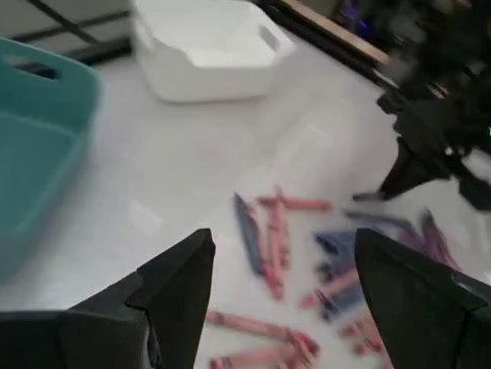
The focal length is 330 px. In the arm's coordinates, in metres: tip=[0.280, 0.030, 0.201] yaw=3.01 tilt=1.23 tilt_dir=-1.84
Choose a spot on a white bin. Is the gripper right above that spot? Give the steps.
White bin: pixel (224, 66)
Going straight down, the gripper lands: below the picture
Gap right in the picture ≈ -0.016 m
Gap up in the picture ≈ 0.373 m
Picture right, in the arm's axes = (cos(yaw), sin(yaw)) = (cos(3.01), sin(3.01)) = (-0.991, 0.131)
Picture up, in the arm's axes = (-sin(yaw), cos(yaw)) = (-0.131, -0.991)
Move = gap right · picture right + gap up · picture up = -0.016 · (-0.991, 0.131) + 0.373 · (-0.131, -0.991) = (-0.033, -0.372) m
Goal = tip + move = (0.280, 0.030) + (-0.033, -0.372) = (0.247, -0.342) m
Distance to move = √((-0.033)² + (-0.372)²) = 0.373 m
Lined up (within 0.02 m)? 0.373 ≥ 0.02, so no
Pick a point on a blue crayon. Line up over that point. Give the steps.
Blue crayon: pixel (247, 223)
Going straight down, the gripper lands: below the picture
Gap right in the picture ≈ 0.047 m
Gap up in the picture ≈ 0.174 m
Picture right, in the arm's axes = (cos(yaw), sin(yaw)) = (cos(3.01), sin(3.01)) = (-0.991, 0.131)
Picture up, in the arm's axes = (-sin(yaw), cos(yaw)) = (-0.131, -0.991)
Move = gap right · picture right + gap up · picture up = 0.047 · (-0.991, 0.131) + 0.174 · (-0.131, -0.991) = (-0.069, -0.166) m
Goal = tip + move = (0.280, 0.030) + (-0.069, -0.166) = (0.211, -0.136) m
Distance to move = √((-0.069)² + (-0.166)²) = 0.180 m
Lined up to begin with (within 0.02 m)? 0.180 ≥ 0.02, so no
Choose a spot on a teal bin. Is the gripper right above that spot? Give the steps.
Teal bin: pixel (8, 119)
Going straight down, the gripper lands: below the picture
Gap right in the picture ≈ -0.223 m
Gap up in the picture ≈ 0.244 m
Picture right, in the arm's axes = (cos(yaw), sin(yaw)) = (cos(3.01), sin(3.01)) = (-0.991, 0.131)
Picture up, in the arm's axes = (-sin(yaw), cos(yaw)) = (-0.131, -0.991)
Move = gap right · picture right + gap up · picture up = -0.223 · (-0.991, 0.131) + 0.244 · (-0.131, -0.991) = (0.189, -0.271) m
Goal = tip + move = (0.280, 0.030) + (0.189, -0.271) = (0.469, -0.241) m
Distance to move = √(0.189² + (-0.271)²) = 0.330 m
Lined up (within 0.02 m)? 0.330 ≥ 0.02, so no
